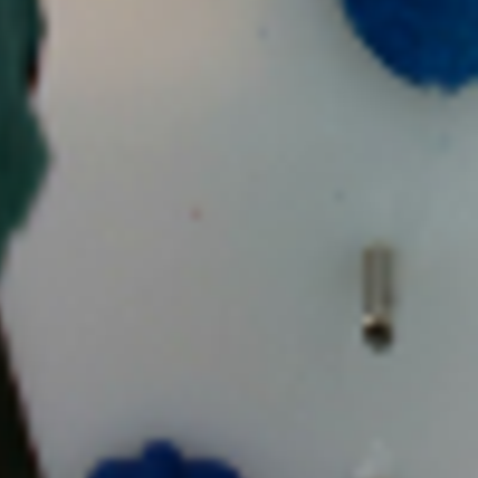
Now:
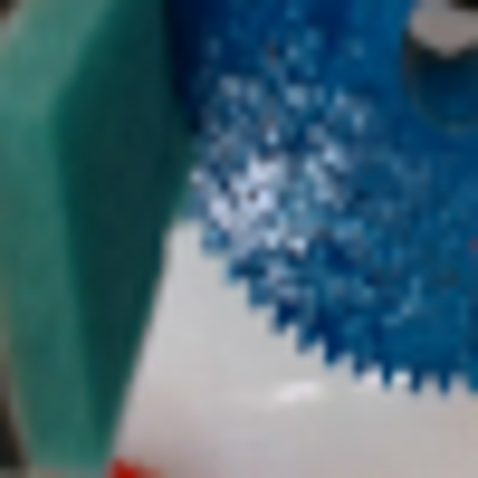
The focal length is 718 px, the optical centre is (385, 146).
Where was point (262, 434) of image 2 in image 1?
out of view
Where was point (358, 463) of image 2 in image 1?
out of view
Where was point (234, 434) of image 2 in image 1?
out of view
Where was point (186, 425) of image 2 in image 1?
out of view
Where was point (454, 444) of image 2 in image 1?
out of view
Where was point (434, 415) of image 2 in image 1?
out of view
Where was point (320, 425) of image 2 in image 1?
out of view
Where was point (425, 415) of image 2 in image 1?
out of view
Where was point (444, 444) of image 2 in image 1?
out of view
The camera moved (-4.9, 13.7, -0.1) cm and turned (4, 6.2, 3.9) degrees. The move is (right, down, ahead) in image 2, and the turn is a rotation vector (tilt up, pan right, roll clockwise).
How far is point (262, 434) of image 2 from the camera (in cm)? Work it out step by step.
Match in image 1: out of view, so can't triangulate
Depth by eye ~ 32.1 cm
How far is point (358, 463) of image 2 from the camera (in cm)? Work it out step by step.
Match in image 1: out of view, so can't triangulate
Depth by eye ~ 32.6 cm
